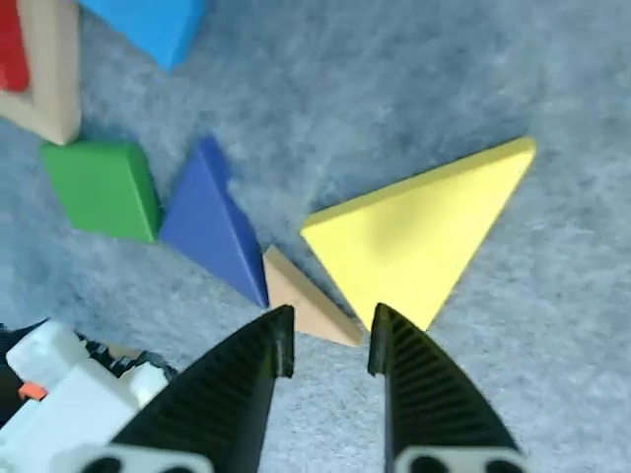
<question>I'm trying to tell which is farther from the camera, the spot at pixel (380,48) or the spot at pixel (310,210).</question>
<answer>the spot at pixel (310,210)</answer>
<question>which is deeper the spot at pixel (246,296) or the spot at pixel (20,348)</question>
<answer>the spot at pixel (20,348)</answer>
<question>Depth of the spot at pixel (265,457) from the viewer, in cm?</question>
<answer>roughly 25.3 centimeters</answer>
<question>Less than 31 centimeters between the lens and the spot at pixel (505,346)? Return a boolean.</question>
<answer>true</answer>
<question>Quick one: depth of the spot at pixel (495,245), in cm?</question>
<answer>roughly 12.7 centimeters</answer>
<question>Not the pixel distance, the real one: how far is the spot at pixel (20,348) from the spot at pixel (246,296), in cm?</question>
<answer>roughly 15.3 centimeters</answer>
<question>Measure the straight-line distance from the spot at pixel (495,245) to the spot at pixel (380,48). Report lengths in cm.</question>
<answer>roughly 6.3 centimeters</answer>
